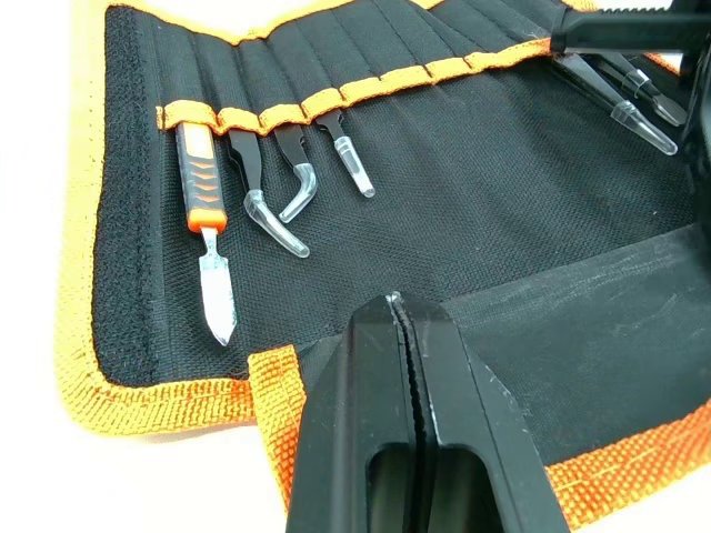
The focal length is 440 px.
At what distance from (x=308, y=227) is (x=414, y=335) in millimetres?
59

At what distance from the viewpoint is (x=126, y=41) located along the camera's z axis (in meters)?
0.159

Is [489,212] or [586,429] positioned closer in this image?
[586,429]

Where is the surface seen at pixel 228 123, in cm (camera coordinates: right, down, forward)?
(-4.2, -4.7, 14.6)

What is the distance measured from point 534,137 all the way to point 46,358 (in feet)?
0.493

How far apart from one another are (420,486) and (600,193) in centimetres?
10.4

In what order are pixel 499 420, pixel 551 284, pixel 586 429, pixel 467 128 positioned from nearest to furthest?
1. pixel 499 420
2. pixel 586 429
3. pixel 551 284
4. pixel 467 128

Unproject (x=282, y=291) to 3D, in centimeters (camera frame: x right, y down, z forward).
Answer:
(-1.8, 0.7, 11.1)

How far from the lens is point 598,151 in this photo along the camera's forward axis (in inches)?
5.39

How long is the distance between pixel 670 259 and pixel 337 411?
0.101 m

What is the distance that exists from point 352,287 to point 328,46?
11.5 centimetres

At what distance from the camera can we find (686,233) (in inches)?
4.61

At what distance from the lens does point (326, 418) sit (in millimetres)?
64

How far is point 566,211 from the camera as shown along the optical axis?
0.123 metres

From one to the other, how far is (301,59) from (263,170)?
6.0 cm

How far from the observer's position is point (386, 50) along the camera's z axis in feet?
0.565

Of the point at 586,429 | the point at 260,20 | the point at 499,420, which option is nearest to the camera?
the point at 499,420

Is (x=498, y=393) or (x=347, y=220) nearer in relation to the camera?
(x=498, y=393)

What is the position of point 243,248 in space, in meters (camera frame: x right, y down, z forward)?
(-0.031, -0.005, 0.124)

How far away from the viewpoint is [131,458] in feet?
0.289

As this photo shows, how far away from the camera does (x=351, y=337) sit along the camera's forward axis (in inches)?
3.15

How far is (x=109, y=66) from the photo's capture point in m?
0.150
